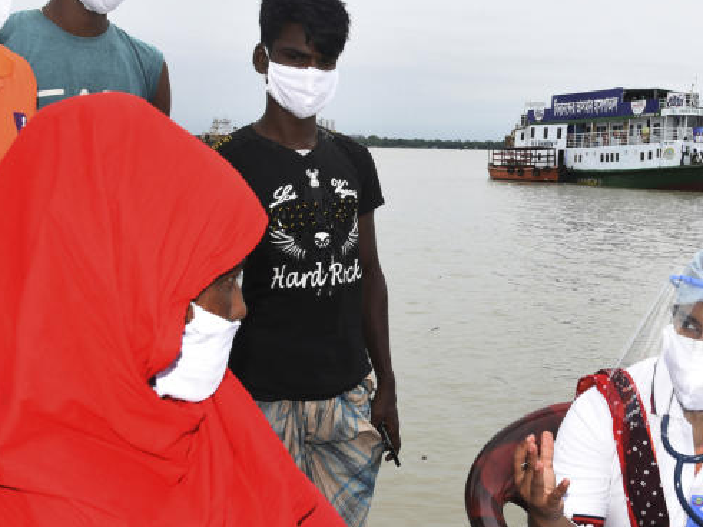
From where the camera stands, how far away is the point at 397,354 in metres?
8.80

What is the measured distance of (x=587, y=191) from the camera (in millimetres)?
38857

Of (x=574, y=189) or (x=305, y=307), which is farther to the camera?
(x=574, y=189)

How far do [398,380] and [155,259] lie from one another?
663 centimetres

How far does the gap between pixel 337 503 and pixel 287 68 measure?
1343 millimetres

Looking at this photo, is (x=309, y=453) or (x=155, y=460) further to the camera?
(x=309, y=453)

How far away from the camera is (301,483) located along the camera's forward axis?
1860 mm

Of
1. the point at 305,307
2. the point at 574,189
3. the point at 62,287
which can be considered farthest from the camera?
the point at 574,189

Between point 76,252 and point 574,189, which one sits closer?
point 76,252

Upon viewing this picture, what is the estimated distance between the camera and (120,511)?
146 cm

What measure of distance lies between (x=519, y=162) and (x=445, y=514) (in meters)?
43.9

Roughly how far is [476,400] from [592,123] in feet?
127

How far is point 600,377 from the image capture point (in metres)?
2.18

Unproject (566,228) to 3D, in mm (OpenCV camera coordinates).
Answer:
(5698, -936, 22932)

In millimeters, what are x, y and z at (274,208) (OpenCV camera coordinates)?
(-216, -158, 2591)

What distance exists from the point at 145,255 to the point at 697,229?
23.6 metres

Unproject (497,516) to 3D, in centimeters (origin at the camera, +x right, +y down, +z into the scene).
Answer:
(37, 65, 222)

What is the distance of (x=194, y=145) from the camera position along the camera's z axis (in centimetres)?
152

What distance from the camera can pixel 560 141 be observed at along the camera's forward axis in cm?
4512

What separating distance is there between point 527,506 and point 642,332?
71 cm

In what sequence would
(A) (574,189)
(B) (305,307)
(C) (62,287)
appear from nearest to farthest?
(C) (62,287) → (B) (305,307) → (A) (574,189)

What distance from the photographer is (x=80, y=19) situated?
300 cm

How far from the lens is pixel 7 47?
281 cm
